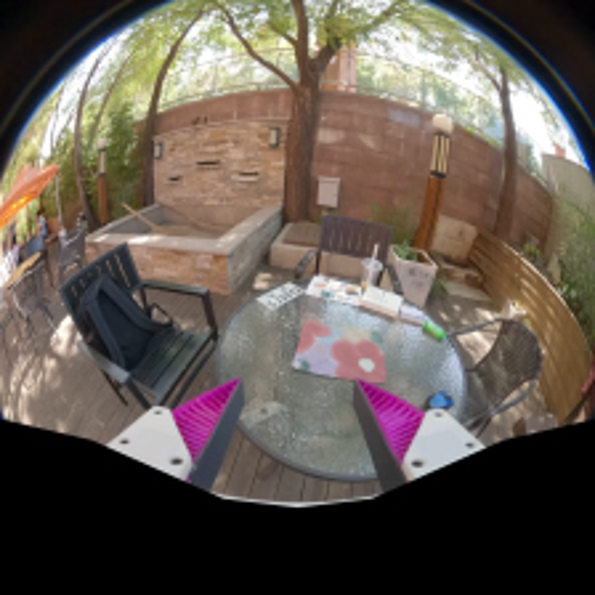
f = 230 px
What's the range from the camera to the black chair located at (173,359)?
That's 92.0 centimeters.
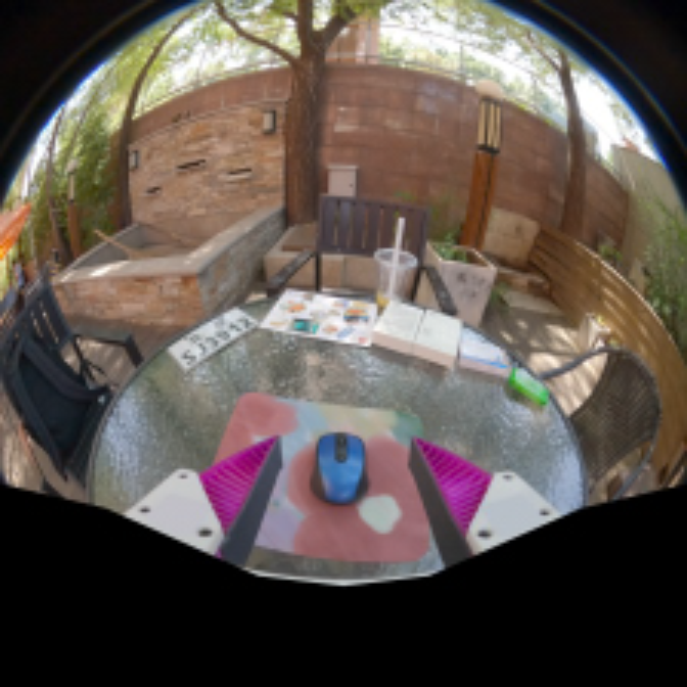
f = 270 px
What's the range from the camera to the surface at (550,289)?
That's 249.6 centimeters.
